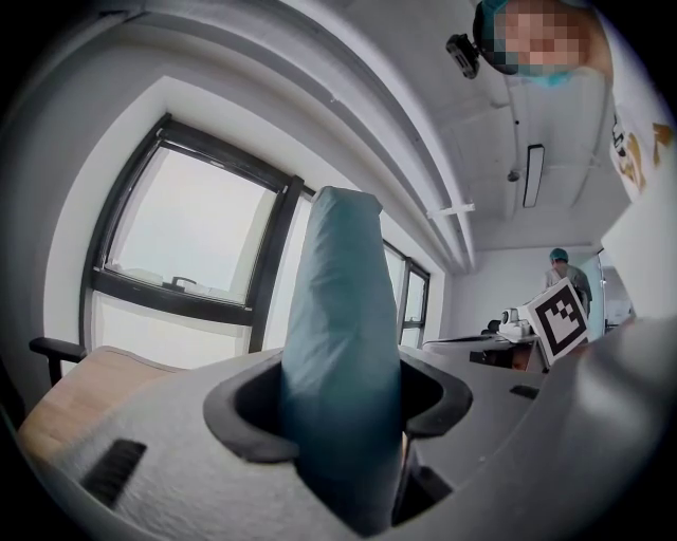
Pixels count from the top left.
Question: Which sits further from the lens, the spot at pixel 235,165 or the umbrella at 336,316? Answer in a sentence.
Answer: Out of the umbrella at 336,316 and the spot at pixel 235,165, the one further from the camera is the spot at pixel 235,165.

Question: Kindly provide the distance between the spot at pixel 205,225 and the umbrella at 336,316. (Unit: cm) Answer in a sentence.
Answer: As the crow flies, the spot at pixel 205,225 to the umbrella at 336,316 is 96.8 centimetres.

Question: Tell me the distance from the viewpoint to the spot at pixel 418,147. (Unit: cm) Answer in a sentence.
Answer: The distance between the lens and the spot at pixel 418,147 is 155.8 centimetres.

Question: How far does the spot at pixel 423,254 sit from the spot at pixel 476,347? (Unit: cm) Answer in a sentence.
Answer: Going straight from the spot at pixel 476,347 to the spot at pixel 423,254 covers 195.2 centimetres.

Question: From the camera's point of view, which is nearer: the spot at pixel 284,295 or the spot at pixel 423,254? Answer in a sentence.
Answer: Looking at the spot at pixel 284,295 and the spot at pixel 423,254, what sits nearer the lens is the spot at pixel 284,295.

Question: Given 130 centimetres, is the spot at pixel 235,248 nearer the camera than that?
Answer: Yes.

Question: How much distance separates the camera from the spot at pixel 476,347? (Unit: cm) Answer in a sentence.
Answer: The camera is separated from the spot at pixel 476,347 by 12.2 centimetres.

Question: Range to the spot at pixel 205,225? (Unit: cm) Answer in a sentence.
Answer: From the lens, the spot at pixel 205,225 is about 69.8 centimetres away.

